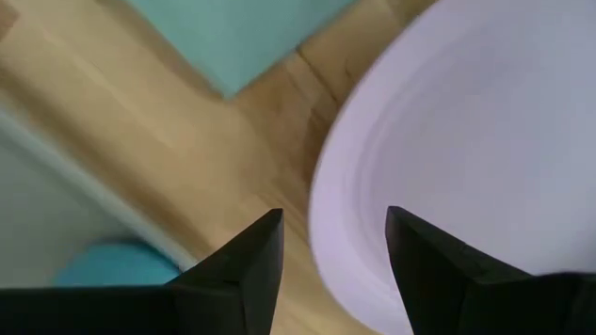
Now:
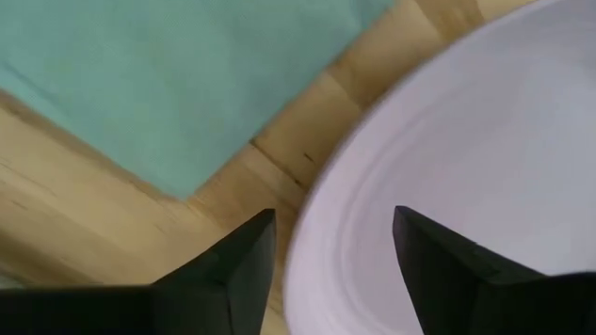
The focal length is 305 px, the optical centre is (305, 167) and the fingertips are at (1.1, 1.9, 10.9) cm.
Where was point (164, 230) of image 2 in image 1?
[207, 128]
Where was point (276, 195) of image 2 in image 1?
[311, 106]
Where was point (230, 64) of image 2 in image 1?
out of view
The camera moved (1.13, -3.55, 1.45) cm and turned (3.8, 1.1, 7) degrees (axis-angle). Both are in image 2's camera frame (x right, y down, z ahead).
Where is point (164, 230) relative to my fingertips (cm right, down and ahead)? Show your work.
Match in image 1: (207, 128)
Lens distortion: small
Corrected for the turn = (207, 128) rotated by (-3.8, -1.1, -7) degrees = (198, 161)
Shift in y = 161 - 230 = -69 px
Pixels from centre = 161 - 167 = -6 px
Depth = (focal length * move down - pixels from centre * move ahead) / shift = (305 * (-3.55) - (-6) * 1.45) / (-69) = (-1082.75 - (-8.7)) / (-69) = -1074.05 / (-69) = 15.6 cm
Right of the camera = (x - centre x) * depth / focal length = (164 - 305) * 15.6 / 305 = -7.2 cm
Down from the camera = (y - centre y) * depth / focal length = (230 - 167) * 15.6 / 305 = 3.2 cm
From the fingertips = (right, down, depth) - fingertips = (-7.2, 3.2, 15.6) - (1.1, 1.9, 10.9) = (-8.3, 1.3, 4.7) cm
Between the fingers? no
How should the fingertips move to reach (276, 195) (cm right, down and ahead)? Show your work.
Match in image 1: (311, 106)
Lens distortion: small
Corrected for the turn = (311, 106) rotated by (-3.8, -1.1, -7) degrees = (299, 127)
Shift in y = 127 - 195 = -68 px
Pixels from centre = 127 - 167 = -40 px
Depth = (focal length * move down - pixels from centre * move ahead) / shift = (305 * (-3.55) - (-40) * 1.45) / (-68) = (-1082.75 - (-58)) / (-68) = -1024.75 / (-68) = 15.1 cm
Right of the camera = (x - centre x) * depth / focal length = (276 - 305) * 15.1 / 305 = -1.4 cm
Down from the camera = (y - centre y) * depth / focal length = (195 - 167) * 15.1 / 305 = 1.4 cm
From the fingertips = (right, down, depth) - fingertips = (-1.4, 1.4, 15.1) - (1.1, 1.9, 10.9) = (-2.5, -0.5, 4.2) cm
Between the fingers? no
